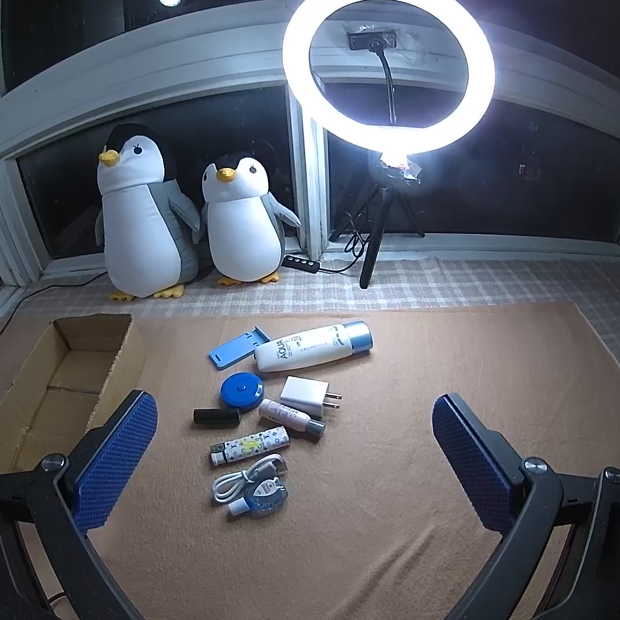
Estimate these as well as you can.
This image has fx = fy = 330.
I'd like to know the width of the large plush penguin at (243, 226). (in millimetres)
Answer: approximately 143 millimetres
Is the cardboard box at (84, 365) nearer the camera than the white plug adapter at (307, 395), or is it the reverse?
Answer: the white plug adapter
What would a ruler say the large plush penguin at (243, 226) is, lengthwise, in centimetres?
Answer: approximately 20.3 centimetres
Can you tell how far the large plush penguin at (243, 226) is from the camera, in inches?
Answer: approximately 19.0 inches
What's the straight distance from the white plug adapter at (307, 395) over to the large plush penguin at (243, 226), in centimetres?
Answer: approximately 27.5 centimetres
